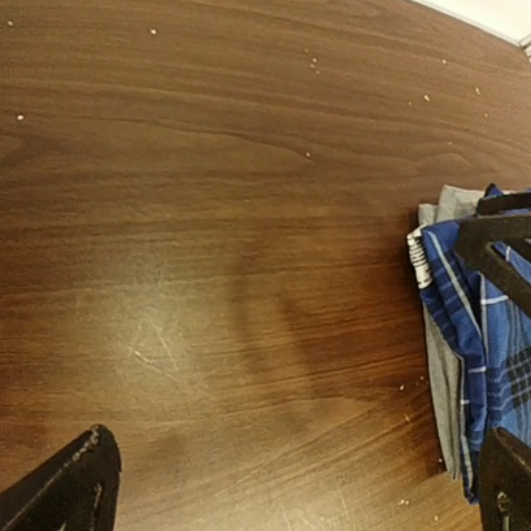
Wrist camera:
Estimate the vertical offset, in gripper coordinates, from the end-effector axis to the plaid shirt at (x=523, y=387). down 0.127 m
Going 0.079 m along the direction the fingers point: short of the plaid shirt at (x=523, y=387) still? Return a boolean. true
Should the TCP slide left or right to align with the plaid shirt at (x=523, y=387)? right
